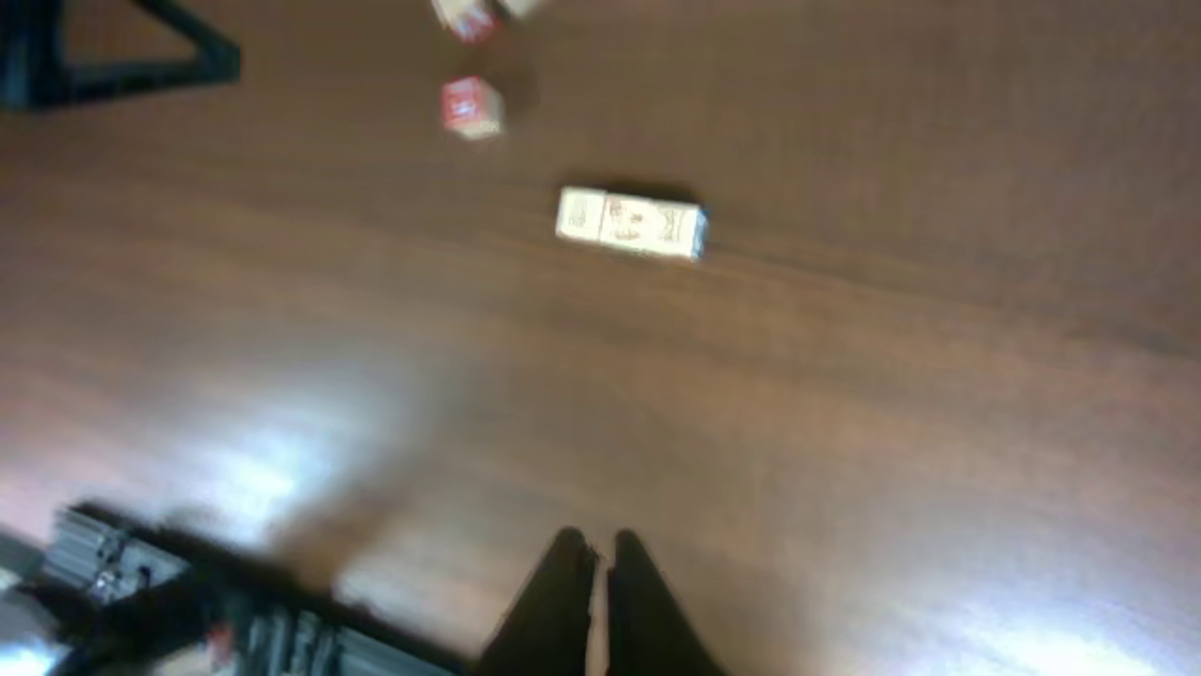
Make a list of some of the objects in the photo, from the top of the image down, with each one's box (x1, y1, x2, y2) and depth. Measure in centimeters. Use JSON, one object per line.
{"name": "red and white cube", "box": [443, 77, 503, 141], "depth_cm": 42.7}
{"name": "white rectangular block", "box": [557, 188, 707, 259], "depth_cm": 39.4}

